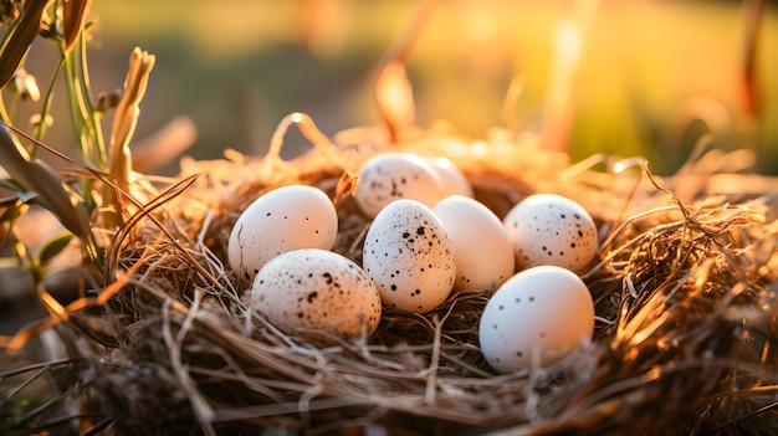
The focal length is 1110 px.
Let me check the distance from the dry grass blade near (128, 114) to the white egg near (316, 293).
81 mm
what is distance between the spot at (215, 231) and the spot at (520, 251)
97 mm
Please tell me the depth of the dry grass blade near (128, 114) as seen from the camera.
322 mm
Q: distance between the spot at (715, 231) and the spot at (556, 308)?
62 mm
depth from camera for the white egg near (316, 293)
292 mm
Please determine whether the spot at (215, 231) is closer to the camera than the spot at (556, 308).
no
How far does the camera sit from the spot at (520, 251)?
346 mm
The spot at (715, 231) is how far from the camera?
318 mm
